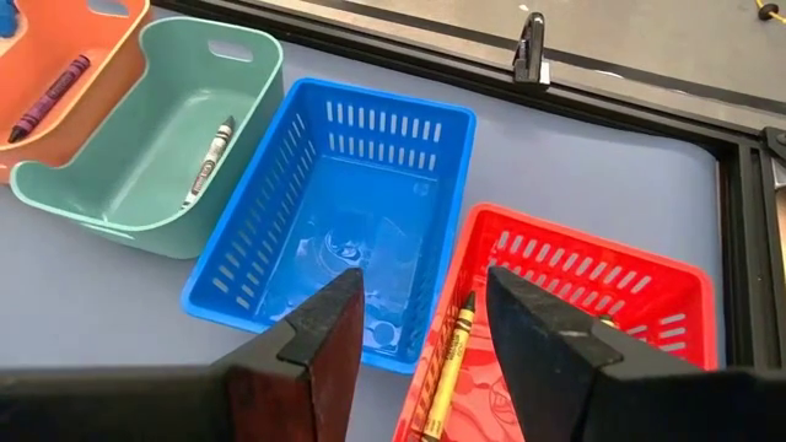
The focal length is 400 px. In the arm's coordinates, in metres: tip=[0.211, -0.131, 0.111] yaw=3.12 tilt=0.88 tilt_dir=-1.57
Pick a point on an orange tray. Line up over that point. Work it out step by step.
Orange tray: at (69, 28)
Spot straight below the gripper: (422, 342)
Error right in the image ≈ -0.266 m
Error up in the image ≈ 0.243 m
Image right, in the arm's axes = (cos(yaw), sin(yaw)) = (cos(3.12), sin(3.12)) = (-1.000, 0.022)
Image up, in the arm's axes = (-sin(yaw), cos(yaw)) = (-0.022, -1.000)
Move = error right · image right + error up · image up = -0.266 · (-1.000, 0.022) + 0.243 · (-0.022, -1.000) = (0.261, -0.249) m
New position = tip + move = (0.211, -0.131) + (0.261, -0.249) = (0.472, -0.380) m
Distance to move = √(0.261² + (-0.249)²) = 0.361 m
Lined up to begin with (within 0.02 m)? 0.361 ≥ 0.02, so no
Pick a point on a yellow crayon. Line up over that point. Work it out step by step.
Yellow crayon: at (440, 404)
Spot straight below the gripper: (422, 342)
Error right in the image ≈ 0.010 m
Error up in the image ≈ -0.020 m
Image right, in the arm's axes = (cos(yaw), sin(yaw)) = (cos(3.12), sin(3.12)) = (-1.000, 0.022)
Image up, in the arm's axes = (-sin(yaw), cos(yaw)) = (-0.022, -1.000)
Move = error right · image right + error up · image up = 0.010 · (-1.000, 0.022) + (-0.020) · (-0.022, -1.000) = (-0.010, 0.020) m
New position = tip + move = (0.211, -0.131) + (-0.010, 0.020) = (0.201, -0.111) m
Distance to move = √((-0.010)² + 0.020²) = 0.022 m
Lined up to begin with (within 0.02 m)? 0.022 ≥ 0.02, so no
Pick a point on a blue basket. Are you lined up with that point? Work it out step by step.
Blue basket: at (345, 201)
Spot straight below the gripper: (422, 342)
Error right in the image ≈ -0.045 m
Error up in the image ≈ 0.103 m
Image right, in the arm's axes = (cos(yaw), sin(yaw)) = (cos(3.12), sin(3.12)) = (-1.000, 0.022)
Image up, in the arm's axes = (-sin(yaw), cos(yaw)) = (-0.022, -1.000)
Move = error right · image right + error up · image up = -0.045 · (-1.000, 0.022) + 0.103 · (-0.022, -1.000) = (0.043, -0.104) m
New position = tip + move = (0.211, -0.131) + (0.043, -0.104) = (0.254, -0.235) m
Distance to move = √(0.043² + (-0.104)²) = 0.113 m
Lined up (within 0.02 m)? 0.113 ≥ 0.02, so no
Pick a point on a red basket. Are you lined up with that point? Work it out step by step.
Red basket: at (618, 281)
Spot straight below the gripper: (422, 342)
Error right in the image ≈ 0.102 m
Error up in the image ≈ 0.035 m
Image right, in the arm's axes = (cos(yaw), sin(yaw)) = (cos(3.12), sin(3.12)) = (-1.000, 0.022)
Image up, in the arm's axes = (-sin(yaw), cos(yaw)) = (-0.022, -1.000)
Move = error right · image right + error up · image up = 0.102 · (-1.000, 0.022) + 0.035 · (-0.022, -1.000) = (-0.103, -0.033) m
New position = tip + move = (0.211, -0.131) + (-0.103, -0.033) = (0.108, -0.164) m
Distance to move = √((-0.103)² + (-0.033)²) = 0.108 m
Lined up (within 0.02 m)? 0.108 ≥ 0.02, so no
